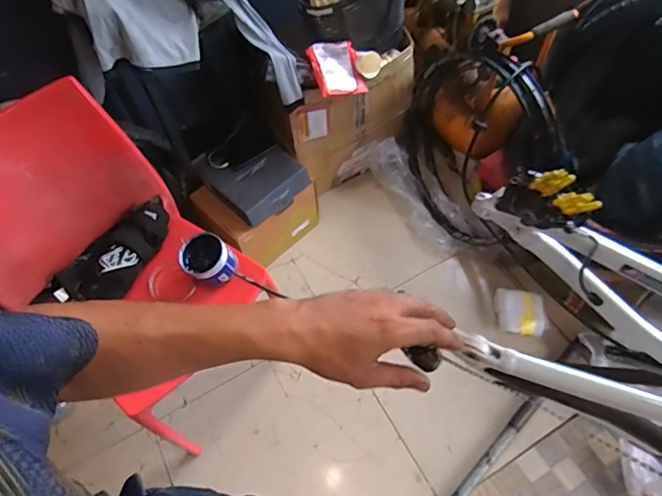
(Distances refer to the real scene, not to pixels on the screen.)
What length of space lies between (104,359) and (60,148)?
838 mm

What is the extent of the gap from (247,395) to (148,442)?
0.309m

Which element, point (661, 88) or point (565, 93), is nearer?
point (661, 88)

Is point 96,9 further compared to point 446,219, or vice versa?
point 446,219

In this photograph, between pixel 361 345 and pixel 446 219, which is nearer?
pixel 361 345

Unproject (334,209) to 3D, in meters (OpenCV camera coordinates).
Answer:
(0.012, -0.141, 1.774)

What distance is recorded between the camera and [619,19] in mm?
1234

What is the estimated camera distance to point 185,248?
1091 millimetres

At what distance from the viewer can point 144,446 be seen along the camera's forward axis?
54.78 inches

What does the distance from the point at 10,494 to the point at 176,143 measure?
142.1cm

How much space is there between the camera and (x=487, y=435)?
1.308m

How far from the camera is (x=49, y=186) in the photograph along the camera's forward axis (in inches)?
42.70

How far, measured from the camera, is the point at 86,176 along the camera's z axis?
1122mm

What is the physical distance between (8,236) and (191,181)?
1.733 feet

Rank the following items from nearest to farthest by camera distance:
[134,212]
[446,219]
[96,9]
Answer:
[96,9] < [134,212] < [446,219]

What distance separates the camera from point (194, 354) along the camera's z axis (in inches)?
15.98

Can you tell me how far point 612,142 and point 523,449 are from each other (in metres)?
0.915

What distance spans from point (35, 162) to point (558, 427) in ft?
4.714

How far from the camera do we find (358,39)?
4.570ft

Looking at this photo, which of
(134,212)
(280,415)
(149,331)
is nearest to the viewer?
(149,331)

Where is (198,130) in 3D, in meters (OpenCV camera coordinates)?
(-0.458, -0.404, 1.675)

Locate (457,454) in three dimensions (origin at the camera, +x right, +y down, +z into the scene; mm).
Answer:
(341, 556, 1299)

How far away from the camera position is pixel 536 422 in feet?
4.290
